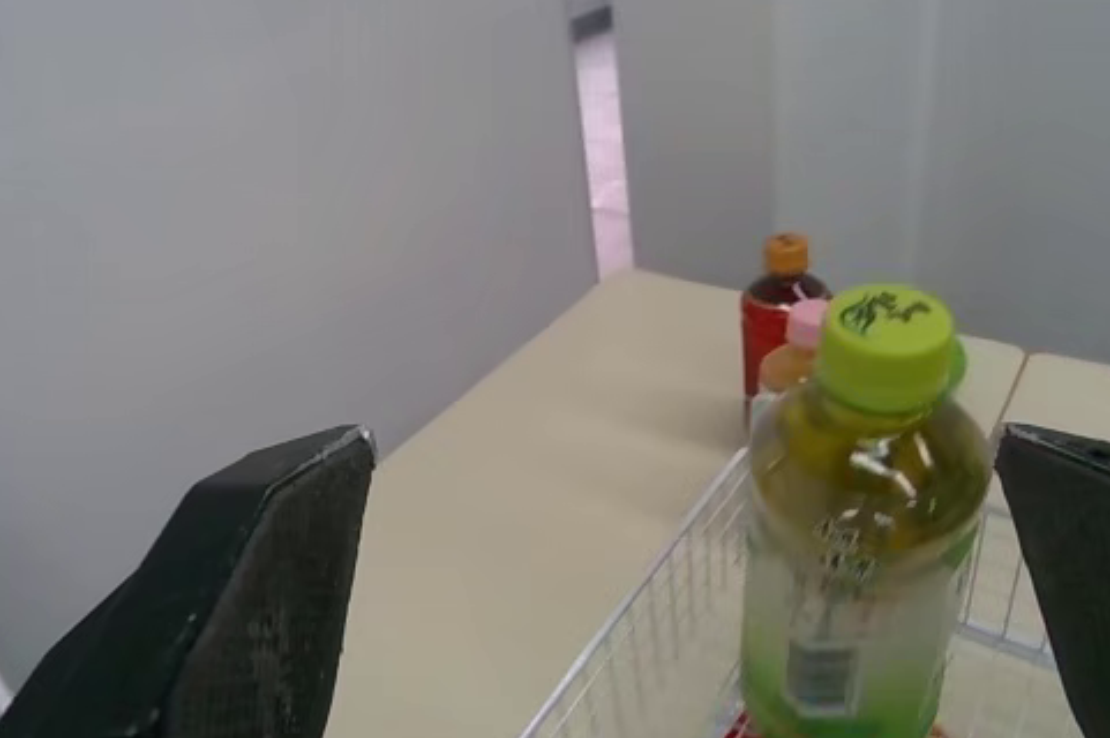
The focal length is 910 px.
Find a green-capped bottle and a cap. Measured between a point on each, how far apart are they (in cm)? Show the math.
Green-capped bottle: at (868, 467), depth ~ 20.0 cm
Cap: at (885, 363), depth ~ 19.1 cm
Gap across the image ~ 2.3 cm
Depth gap = 20.0 - 19.1 = 0.9 cm
Straight-line distance = sqrt(gap across the image**2 + depth gap**2) = sqrt(2.3**2 + 0.9**2) = 2.5 cm
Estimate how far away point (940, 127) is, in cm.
86.8
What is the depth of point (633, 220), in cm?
100.6
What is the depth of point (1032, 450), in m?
0.095
